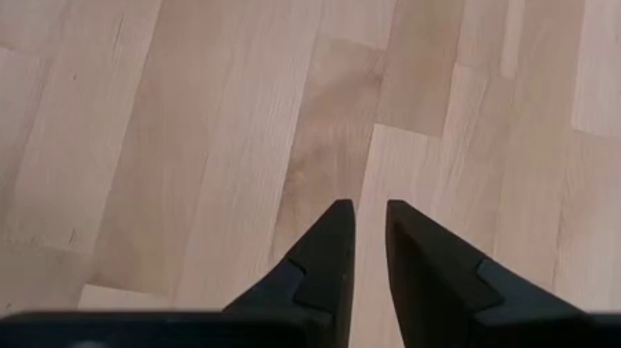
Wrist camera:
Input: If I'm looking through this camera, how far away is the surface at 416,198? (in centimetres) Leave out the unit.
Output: 27.9
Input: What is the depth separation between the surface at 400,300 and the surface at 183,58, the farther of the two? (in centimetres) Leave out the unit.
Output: 16.6
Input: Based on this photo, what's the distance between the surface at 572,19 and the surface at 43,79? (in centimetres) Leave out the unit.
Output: 34.6
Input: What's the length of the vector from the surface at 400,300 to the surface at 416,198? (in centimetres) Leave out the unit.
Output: 19.1
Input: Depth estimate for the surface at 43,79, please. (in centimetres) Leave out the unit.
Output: 24.7
